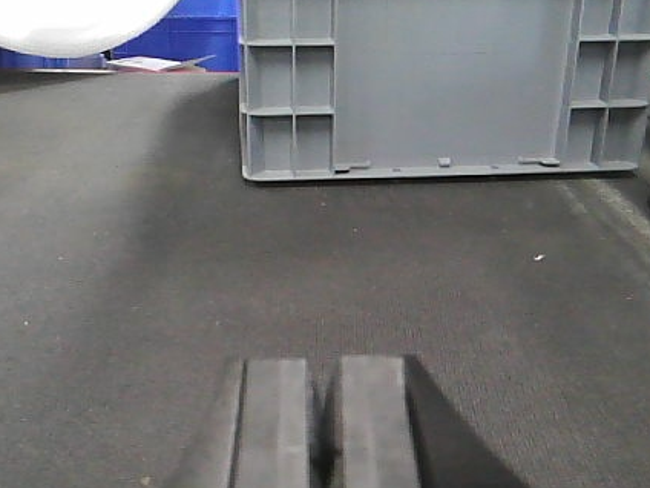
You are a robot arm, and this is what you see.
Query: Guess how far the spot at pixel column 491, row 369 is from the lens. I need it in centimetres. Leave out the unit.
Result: 45.3
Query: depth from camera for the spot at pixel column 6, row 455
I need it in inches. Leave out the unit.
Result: 14.6
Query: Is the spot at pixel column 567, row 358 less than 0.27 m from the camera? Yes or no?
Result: no
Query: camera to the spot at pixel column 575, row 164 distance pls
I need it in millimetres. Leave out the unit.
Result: 765
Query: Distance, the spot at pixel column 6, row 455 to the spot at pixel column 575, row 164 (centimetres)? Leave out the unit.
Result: 59.0
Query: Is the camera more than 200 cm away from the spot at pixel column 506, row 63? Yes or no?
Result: no
